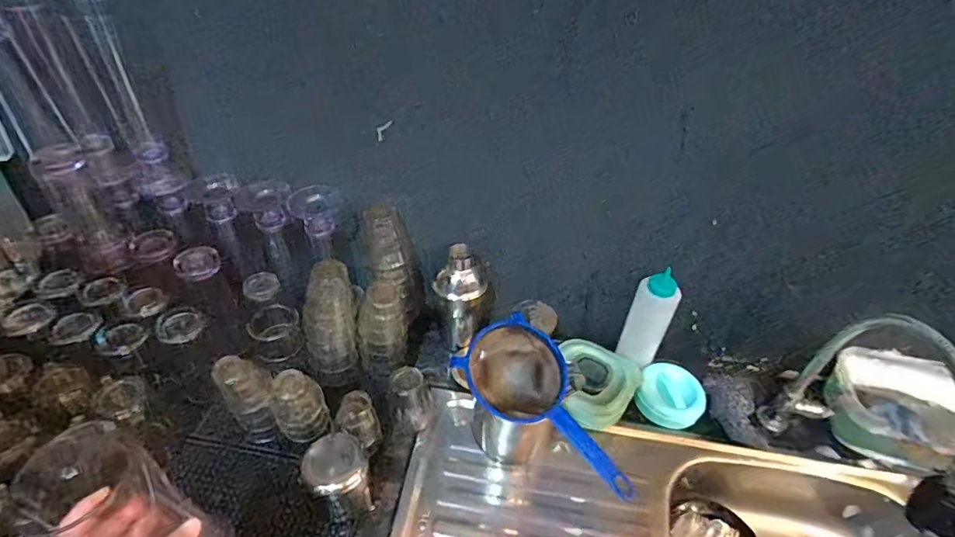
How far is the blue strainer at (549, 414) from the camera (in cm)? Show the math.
Endpoints: (480, 329), (630, 500)
True size ≈ 29.5 cm
Size in pixels = sqrt((630 - 480)^2 + (500 - 329)^2) = 227 px
Focal length ≈ 510 px
Depth = focal length * true size / size in pixels = 510 * 29.5 / 227 = 66.3 cm
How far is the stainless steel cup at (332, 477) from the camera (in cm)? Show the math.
Endpoints: (336, 431), (336, 522)
True size ≈ 11.1 cm
Size in pixels = 522 - 431 = 91 px
Depth = focal length * true size / size in pixels = 510 * 11.1 / 91 = 62.2 cm
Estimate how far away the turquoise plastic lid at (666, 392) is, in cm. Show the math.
Endpoints: (634, 399), (707, 399)
True size ≈ 11.3 cm
Size in pixels = 707 - 634 = 73 px
Depth = focal length * true size / size in pixels = 510 * 11.3 / 73 = 78.9 cm
